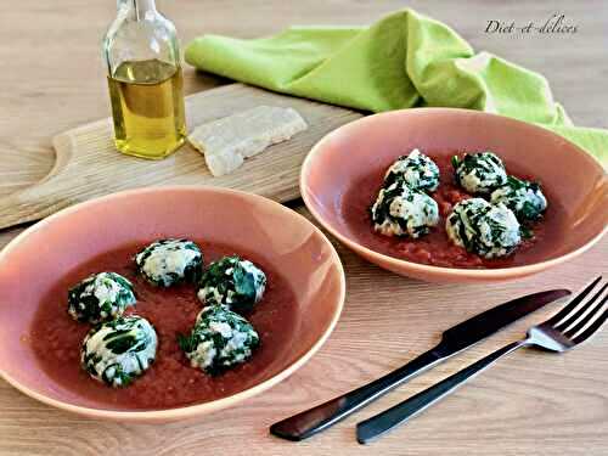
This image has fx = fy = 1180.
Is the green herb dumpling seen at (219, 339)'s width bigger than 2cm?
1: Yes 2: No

1

